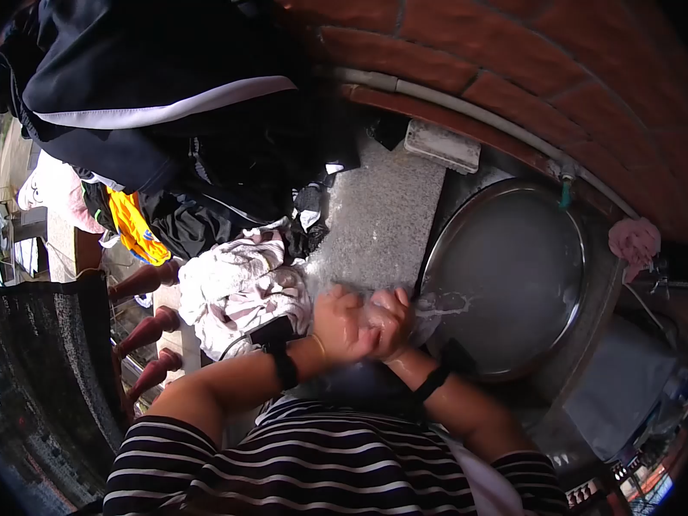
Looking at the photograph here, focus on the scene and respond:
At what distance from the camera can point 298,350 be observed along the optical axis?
0.37 metres

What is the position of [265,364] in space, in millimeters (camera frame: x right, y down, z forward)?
(-105, 146, 328)

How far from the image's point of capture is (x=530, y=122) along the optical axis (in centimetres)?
29.0

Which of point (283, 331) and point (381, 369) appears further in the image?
point (381, 369)

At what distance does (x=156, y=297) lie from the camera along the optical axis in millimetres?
989

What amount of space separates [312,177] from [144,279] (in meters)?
0.80

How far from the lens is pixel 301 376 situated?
14.48 inches

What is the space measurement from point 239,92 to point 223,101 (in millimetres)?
17

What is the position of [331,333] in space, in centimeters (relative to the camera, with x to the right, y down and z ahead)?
(-1.9, 11.2, 38.3)

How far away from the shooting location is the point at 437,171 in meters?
0.44

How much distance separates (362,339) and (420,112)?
0.34 metres

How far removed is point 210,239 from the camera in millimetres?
358

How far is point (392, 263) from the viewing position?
1.502ft

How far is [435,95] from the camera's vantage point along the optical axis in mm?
310

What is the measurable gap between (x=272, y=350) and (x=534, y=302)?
0.56 m

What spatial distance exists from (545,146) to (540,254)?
259 mm

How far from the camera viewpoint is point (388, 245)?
1.494 ft

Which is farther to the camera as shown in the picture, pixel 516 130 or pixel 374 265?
pixel 374 265

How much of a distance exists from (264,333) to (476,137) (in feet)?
1.42

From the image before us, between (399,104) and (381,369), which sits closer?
(399,104)

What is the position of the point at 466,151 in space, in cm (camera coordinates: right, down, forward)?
(21.8, -18.8, 40.5)
